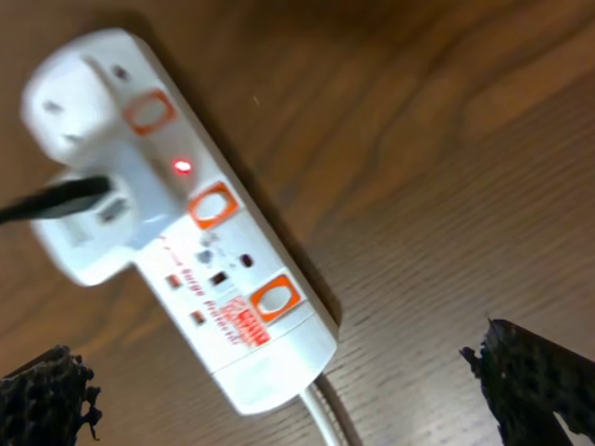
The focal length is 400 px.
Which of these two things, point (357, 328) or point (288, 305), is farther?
point (357, 328)

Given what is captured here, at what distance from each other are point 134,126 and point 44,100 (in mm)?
47

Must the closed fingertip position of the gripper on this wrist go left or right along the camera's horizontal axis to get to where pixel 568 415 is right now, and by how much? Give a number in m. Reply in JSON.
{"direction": "right", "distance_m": 0.054}

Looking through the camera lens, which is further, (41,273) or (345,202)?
(41,273)

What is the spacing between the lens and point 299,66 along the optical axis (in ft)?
0.633

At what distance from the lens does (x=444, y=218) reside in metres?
0.194

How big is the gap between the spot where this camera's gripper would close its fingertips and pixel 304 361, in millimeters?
101

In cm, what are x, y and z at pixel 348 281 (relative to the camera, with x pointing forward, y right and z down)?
(20.8, 2.6, 3.0)

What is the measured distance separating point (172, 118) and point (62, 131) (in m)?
0.054

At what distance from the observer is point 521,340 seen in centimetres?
8.6

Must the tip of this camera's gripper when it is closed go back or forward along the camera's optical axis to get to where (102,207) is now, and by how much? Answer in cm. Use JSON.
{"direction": "forward", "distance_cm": 6.3}

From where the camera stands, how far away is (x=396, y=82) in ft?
0.615

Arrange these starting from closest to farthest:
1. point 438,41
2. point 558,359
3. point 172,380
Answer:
1. point 558,359
2. point 438,41
3. point 172,380

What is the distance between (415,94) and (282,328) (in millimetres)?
124

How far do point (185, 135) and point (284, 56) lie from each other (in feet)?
0.201

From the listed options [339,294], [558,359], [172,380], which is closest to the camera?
[558,359]

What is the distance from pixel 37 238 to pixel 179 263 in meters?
0.109

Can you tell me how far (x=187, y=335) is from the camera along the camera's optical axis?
0.200 metres

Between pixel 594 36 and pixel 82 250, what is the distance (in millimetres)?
230

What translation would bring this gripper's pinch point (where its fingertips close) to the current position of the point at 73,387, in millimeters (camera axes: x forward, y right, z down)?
(-4, -45, 4)

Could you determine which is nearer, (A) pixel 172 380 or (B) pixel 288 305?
(B) pixel 288 305

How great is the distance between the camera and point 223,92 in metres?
0.201

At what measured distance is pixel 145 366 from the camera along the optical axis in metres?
0.237

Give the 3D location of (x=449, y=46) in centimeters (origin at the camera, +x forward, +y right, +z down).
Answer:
(18.1, 6.6, -7.8)

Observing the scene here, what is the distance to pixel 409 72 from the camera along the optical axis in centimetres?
18.6

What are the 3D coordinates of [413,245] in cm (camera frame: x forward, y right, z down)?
(19.9, 5.5, 1.1)

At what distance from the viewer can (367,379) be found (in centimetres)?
21.6
